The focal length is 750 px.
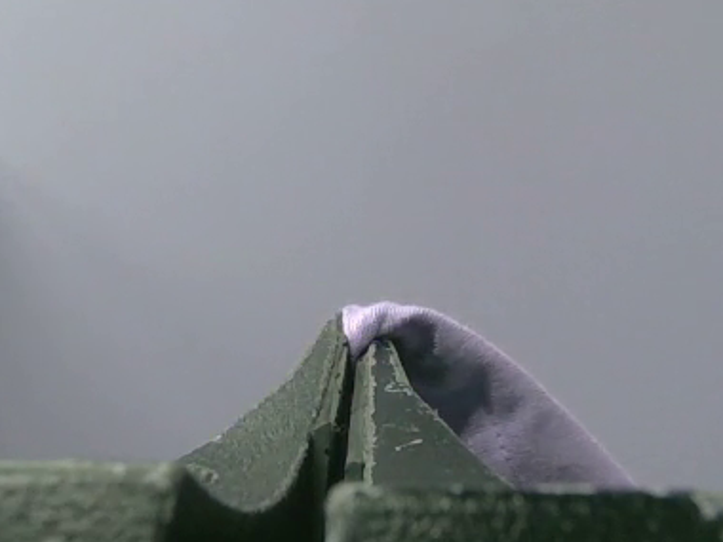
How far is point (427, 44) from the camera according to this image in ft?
2.576

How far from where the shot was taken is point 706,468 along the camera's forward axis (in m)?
0.849

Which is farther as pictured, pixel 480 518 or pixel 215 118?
pixel 215 118

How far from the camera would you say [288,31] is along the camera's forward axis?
2.540 ft

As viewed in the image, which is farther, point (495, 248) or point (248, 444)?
point (495, 248)

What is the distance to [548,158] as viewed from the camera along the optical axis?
0.804 m

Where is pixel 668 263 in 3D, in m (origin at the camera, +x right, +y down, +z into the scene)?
(0.346, -0.009, 0.824)

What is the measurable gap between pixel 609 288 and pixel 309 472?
31.30 inches

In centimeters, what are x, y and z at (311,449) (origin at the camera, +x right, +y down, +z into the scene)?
(-0.6, 2.0, 8.6)

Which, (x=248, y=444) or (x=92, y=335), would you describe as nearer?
(x=248, y=444)

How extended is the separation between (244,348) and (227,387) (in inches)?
1.75

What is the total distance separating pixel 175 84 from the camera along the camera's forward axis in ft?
2.531

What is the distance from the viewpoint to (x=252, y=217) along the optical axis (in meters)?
0.788

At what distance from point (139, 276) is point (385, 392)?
719mm

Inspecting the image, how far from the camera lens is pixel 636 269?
822 mm

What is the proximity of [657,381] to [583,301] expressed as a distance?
12.9 cm

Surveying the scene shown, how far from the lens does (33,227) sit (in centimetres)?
77.4

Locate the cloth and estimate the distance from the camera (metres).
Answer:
(486, 398), 0.151 metres
